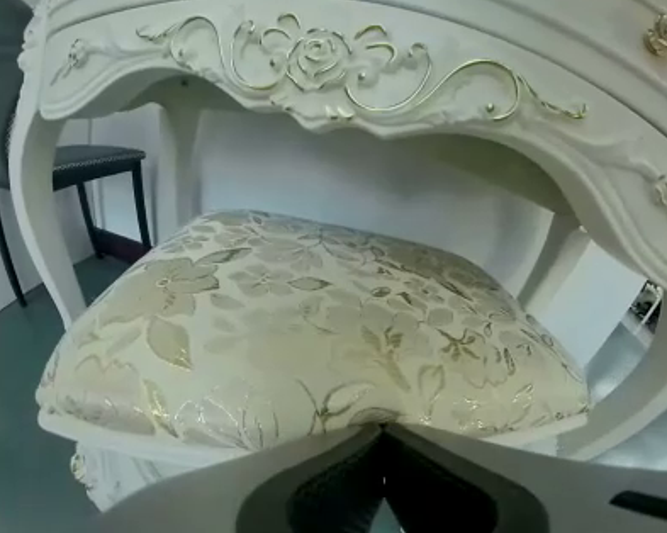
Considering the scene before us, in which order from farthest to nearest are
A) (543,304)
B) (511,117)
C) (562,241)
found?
(543,304)
(562,241)
(511,117)

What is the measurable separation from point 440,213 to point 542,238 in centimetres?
26.8

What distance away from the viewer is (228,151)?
59.4 centimetres

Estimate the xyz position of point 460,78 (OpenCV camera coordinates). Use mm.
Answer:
(70, -114, 126)

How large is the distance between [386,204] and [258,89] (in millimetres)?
453

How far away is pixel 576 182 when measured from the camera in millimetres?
123

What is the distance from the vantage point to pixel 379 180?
0.56 metres

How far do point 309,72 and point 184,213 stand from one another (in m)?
0.62

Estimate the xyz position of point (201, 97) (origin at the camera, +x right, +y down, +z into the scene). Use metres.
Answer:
(-0.300, -0.379, 0.514)

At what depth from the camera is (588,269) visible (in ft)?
1.55

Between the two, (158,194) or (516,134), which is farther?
(158,194)

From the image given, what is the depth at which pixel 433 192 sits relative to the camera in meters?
0.54

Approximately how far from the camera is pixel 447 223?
56.2 cm

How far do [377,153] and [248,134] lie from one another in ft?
0.96

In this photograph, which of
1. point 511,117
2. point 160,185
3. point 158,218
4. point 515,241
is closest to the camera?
point 511,117

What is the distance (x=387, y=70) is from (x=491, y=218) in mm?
514

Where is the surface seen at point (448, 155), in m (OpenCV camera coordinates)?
(0.233, -0.241, 0.493)

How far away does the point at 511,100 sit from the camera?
0.391 feet

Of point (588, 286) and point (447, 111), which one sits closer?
point (447, 111)

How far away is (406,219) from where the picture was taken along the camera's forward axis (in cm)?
58.1

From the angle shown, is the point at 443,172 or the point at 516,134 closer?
the point at 516,134

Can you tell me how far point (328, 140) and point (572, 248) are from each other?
56.6 centimetres

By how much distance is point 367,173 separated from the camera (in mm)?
555
